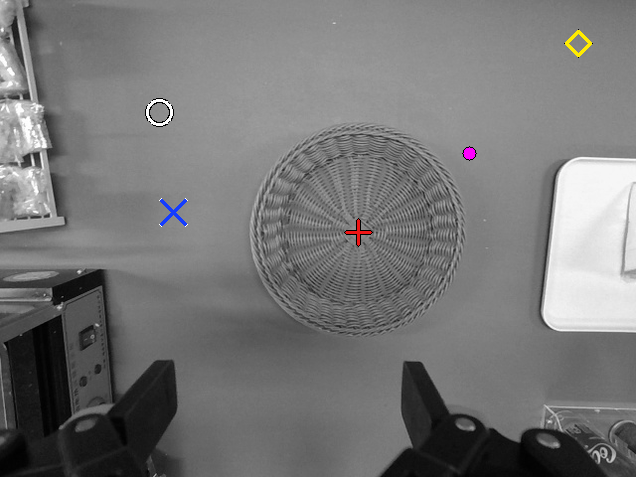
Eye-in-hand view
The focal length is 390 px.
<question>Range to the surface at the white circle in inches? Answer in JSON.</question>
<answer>{"result_in": 21.5}</answer>
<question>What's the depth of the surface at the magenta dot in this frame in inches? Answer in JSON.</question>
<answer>{"result_in": 22.1}</answer>
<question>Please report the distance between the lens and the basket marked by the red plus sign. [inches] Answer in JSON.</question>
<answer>{"result_in": 22.1}</answer>
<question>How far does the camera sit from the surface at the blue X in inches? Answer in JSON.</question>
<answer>{"result_in": 22.3}</answer>
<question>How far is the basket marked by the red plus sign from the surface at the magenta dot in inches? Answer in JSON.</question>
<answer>{"result_in": 7.9}</answer>
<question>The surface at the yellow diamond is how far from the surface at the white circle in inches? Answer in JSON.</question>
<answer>{"result_in": 23.7}</answer>
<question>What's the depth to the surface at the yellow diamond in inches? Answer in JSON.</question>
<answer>{"result_in": 21.4}</answer>
